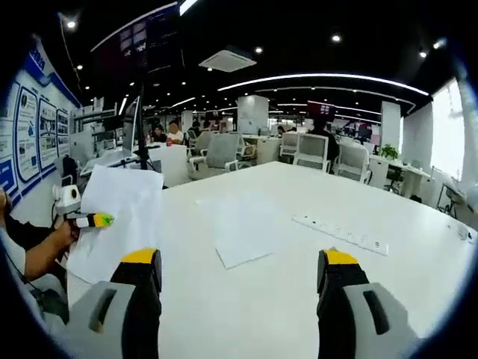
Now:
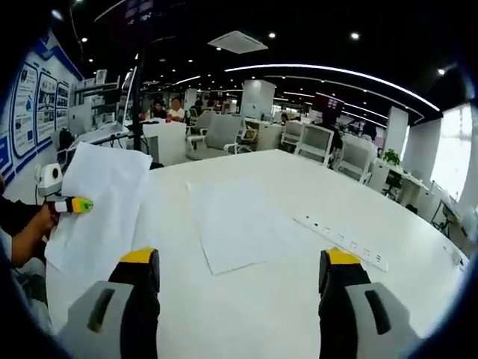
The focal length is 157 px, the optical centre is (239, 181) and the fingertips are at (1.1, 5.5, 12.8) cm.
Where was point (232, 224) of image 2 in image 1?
[240, 228]
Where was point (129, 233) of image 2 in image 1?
[149, 243]
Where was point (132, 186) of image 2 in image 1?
[148, 202]
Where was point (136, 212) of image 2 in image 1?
[154, 224]
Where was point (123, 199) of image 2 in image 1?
[141, 213]
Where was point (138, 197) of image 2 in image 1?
[154, 211]
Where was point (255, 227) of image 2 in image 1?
[260, 229]
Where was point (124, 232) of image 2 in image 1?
[144, 242]
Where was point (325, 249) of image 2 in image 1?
[323, 249]
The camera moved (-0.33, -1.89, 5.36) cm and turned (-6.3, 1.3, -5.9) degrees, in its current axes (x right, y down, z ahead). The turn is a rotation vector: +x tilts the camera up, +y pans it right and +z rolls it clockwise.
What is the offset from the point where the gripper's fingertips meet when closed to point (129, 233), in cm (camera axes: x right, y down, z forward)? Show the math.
Match in image 1: (149, 243)
Lens distortion: too large to triangulate
Estimated depth ≈ 21.9 cm
Right of the camera ≈ -19.6 cm
Down from the camera ≈ 9.3 cm
From the fingertips = (right, down, depth) - fingertips = (-19.6, 9.3, 21.9) - (1.1, 5.5, 12.8) = (-20.7, 3.8, 9.1) cm
Between the fingers? no
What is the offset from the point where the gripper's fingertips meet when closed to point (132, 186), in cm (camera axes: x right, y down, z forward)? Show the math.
Match in image 1: (148, 202)
Lens distortion: too large to triangulate
Estimated depth ≈ 25.9 cm
Right of the camera ≈ -21.1 cm
Down from the camera ≈ 1.0 cm
From the fingertips = (right, down, depth) - fingertips = (-21.1, 1.0, 25.9) - (1.1, 5.5, 12.8) = (-22.2, -4.5, 13.1) cm
Between the fingers? no
